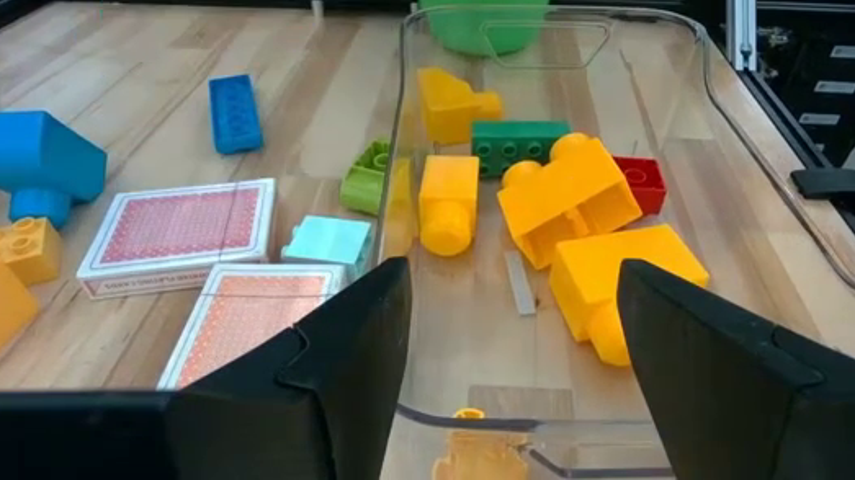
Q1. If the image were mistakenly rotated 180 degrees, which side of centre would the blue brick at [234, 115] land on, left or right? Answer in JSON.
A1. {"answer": "right"}

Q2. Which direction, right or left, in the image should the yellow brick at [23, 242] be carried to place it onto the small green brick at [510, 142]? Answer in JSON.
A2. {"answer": "right"}

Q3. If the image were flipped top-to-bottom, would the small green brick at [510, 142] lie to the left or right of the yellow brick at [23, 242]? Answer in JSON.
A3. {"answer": "right"}

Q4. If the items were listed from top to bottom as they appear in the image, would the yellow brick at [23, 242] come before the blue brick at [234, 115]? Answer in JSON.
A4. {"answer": "no"}

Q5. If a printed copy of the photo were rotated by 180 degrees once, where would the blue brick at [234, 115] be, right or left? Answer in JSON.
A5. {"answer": "right"}

